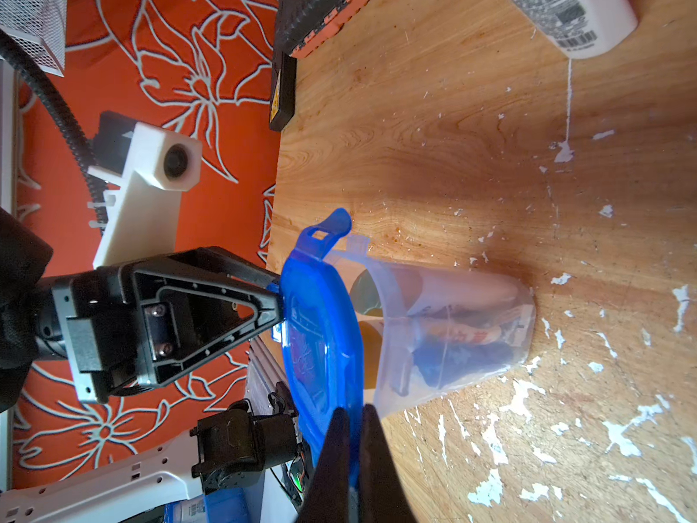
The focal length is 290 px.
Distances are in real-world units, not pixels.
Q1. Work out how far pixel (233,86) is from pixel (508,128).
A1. ~613 millimeters.

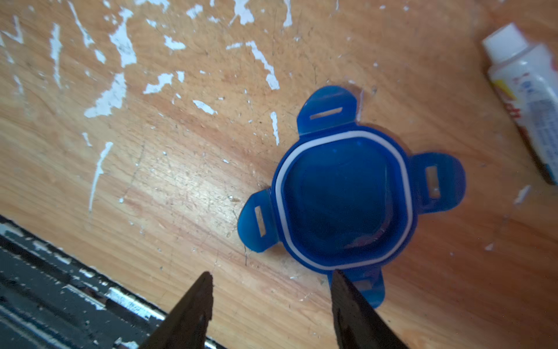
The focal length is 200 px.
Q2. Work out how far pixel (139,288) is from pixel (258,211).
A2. ~108 millimeters.

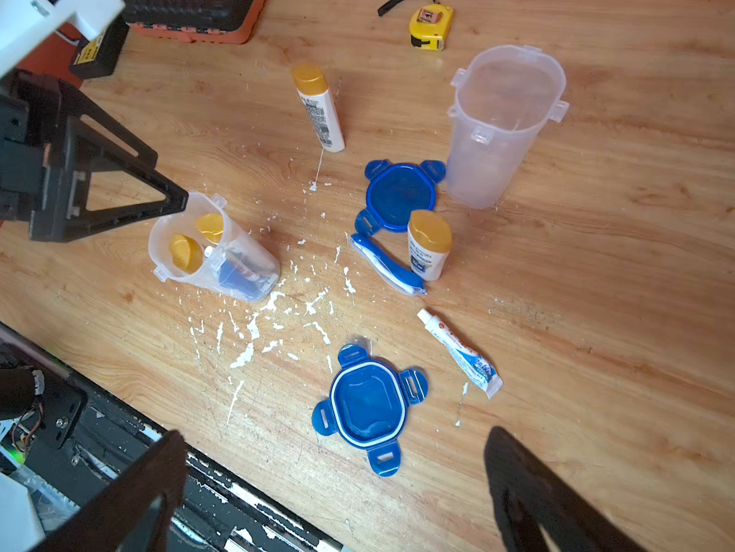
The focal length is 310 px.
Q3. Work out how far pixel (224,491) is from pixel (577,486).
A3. ~361 millimeters.

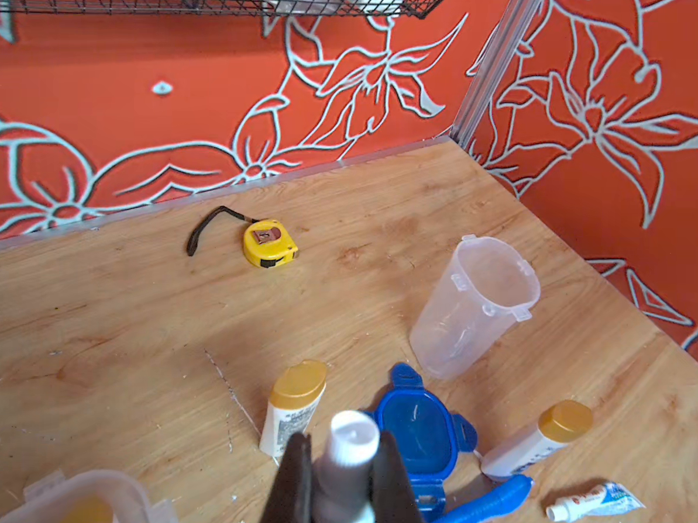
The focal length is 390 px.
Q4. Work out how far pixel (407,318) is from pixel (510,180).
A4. ~431 millimeters.

